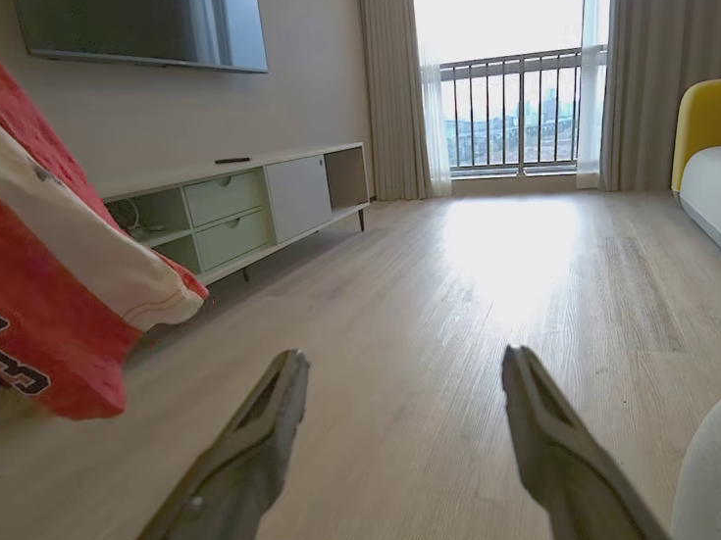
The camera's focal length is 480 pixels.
What depth would a depth sensor at the camera report for pixel (427,459)? -> ~0.90 meters
Looking at this photo, is pixel (400,130) or pixel (166,195) farther from where the picture was taken? -> pixel (400,130)
Checking: how far is pixel (408,87) from my camera right now? -> ~3.42 meters
